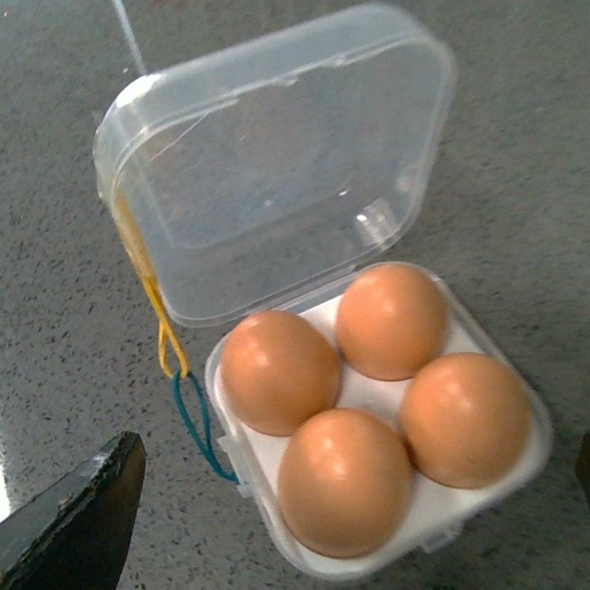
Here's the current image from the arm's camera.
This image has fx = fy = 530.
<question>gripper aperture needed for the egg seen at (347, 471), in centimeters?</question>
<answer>4.0</answer>
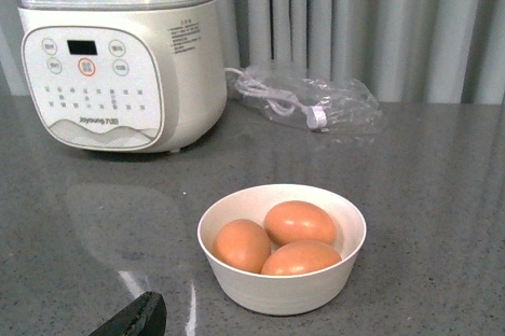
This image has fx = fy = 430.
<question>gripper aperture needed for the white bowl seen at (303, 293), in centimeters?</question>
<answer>10.7</answer>
